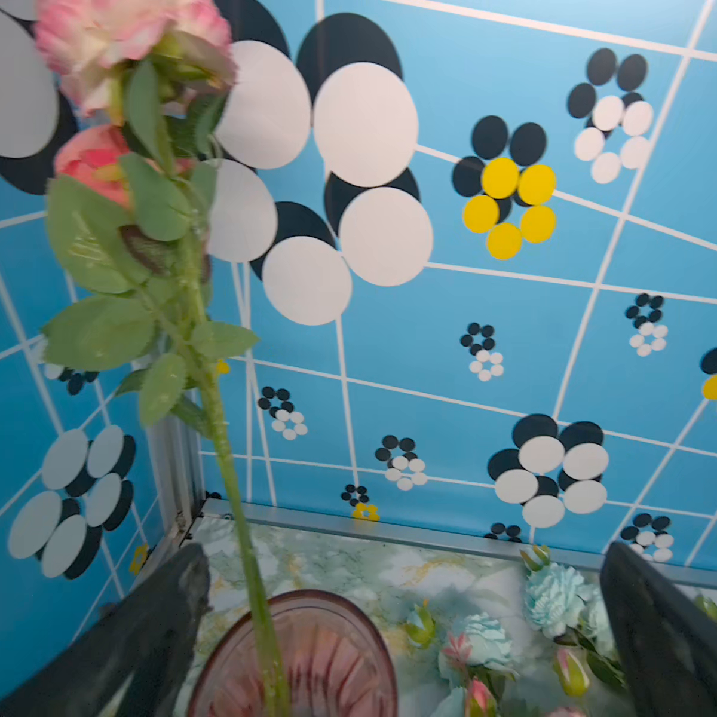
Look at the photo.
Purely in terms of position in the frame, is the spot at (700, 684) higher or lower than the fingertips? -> lower
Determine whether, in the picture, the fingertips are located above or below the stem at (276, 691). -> above
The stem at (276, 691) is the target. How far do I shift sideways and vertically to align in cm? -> left by 6.6 cm; down by 17.3 cm
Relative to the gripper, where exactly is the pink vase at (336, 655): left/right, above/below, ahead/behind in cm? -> left by 3.6 cm; down by 17.4 cm; forward by 6.8 cm
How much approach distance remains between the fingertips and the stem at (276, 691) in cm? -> 5.1 cm
